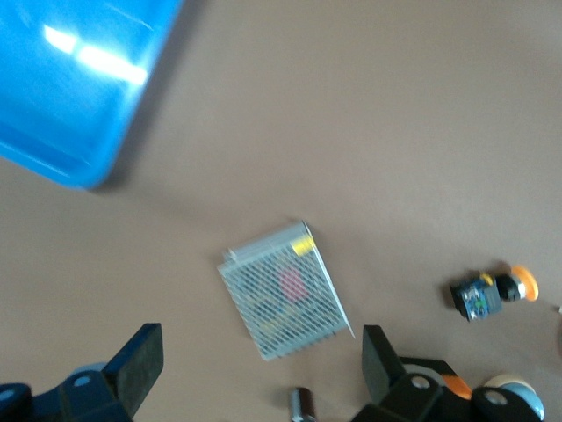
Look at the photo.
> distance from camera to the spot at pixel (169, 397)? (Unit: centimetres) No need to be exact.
40 cm from the camera.
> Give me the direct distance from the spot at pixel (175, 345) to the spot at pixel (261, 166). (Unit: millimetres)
Around 229 mm, point to point.
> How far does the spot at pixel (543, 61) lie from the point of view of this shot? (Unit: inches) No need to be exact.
Estimated at 14 in.
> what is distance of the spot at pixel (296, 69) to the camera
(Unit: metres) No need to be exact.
It's roughly 0.35 m from the lens.
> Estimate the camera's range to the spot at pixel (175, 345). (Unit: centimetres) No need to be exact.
Approximately 39 cm.
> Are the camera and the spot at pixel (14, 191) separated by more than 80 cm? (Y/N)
N.
